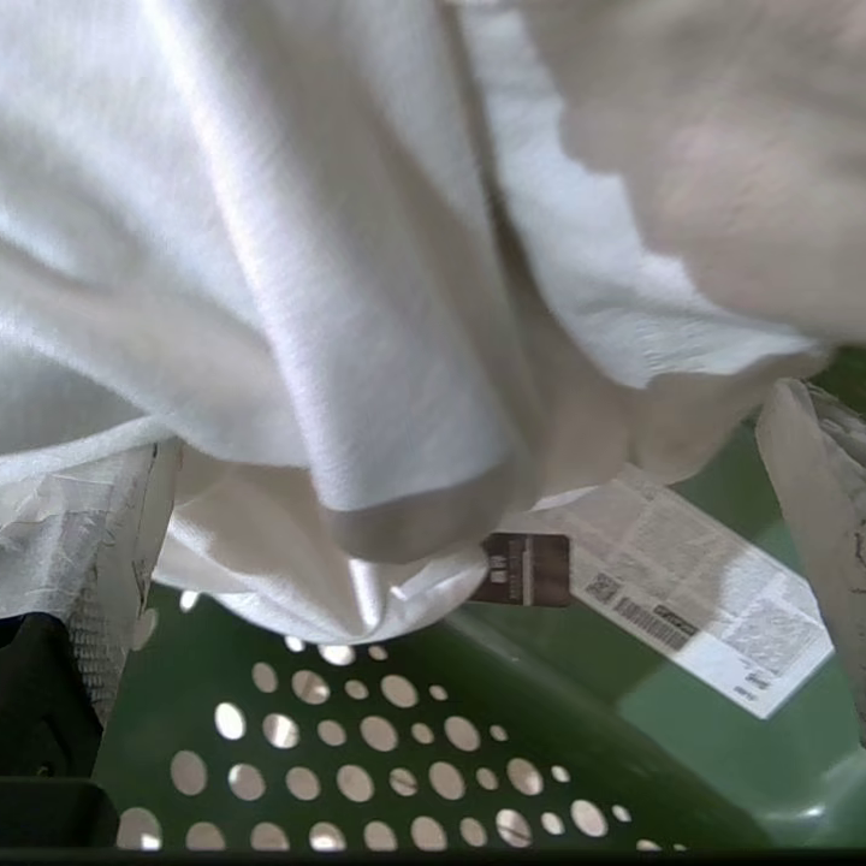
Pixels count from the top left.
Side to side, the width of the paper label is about 3 inches.
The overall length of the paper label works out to 5 inches.
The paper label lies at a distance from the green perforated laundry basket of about 7 inches.
